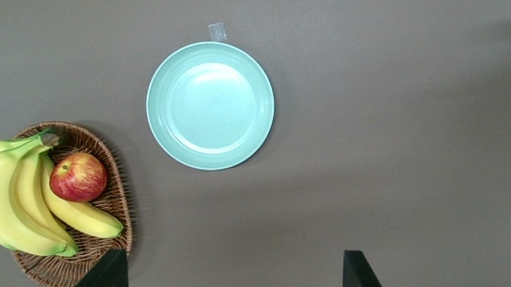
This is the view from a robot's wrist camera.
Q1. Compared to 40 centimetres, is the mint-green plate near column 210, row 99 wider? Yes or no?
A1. no

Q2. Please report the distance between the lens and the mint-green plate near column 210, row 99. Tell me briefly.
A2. It's 58.0 centimetres away.

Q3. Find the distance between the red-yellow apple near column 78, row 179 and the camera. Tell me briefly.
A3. It's roughly 52.7 centimetres from the lens.

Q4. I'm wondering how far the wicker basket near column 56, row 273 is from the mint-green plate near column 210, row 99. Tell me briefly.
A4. Estimated: 38.9 centimetres.

